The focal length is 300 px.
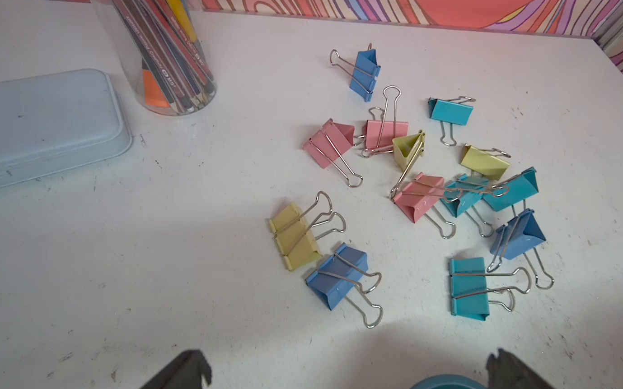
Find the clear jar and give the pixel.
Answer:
[110,24]

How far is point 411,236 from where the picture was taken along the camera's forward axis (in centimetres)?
30.8

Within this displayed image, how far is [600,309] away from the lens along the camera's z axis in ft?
0.946

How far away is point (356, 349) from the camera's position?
9.90 inches

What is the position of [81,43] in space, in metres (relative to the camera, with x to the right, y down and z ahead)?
(-0.264, -0.165, 0.385)

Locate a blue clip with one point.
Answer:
(337, 274)

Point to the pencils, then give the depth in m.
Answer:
[156,53], 0.298 m

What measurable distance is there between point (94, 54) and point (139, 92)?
98mm

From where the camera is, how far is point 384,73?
42.8cm

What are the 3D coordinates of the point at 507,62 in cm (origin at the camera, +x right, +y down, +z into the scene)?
(33.4, -21.1, 48.4)

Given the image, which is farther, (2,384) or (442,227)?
(442,227)

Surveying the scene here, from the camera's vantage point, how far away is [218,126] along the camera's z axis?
1.141 ft

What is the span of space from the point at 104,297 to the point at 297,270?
151 mm

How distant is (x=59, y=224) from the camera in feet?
0.915

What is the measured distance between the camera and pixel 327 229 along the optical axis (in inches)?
11.90

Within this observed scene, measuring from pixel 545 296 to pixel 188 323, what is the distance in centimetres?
34.1

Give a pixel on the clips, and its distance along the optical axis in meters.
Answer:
(417,203), 0.302 meters

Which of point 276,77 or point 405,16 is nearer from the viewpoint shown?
point 276,77

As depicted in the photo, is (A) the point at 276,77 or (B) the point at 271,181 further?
(A) the point at 276,77

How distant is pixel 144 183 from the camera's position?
1.001ft

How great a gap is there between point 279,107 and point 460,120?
0.238m
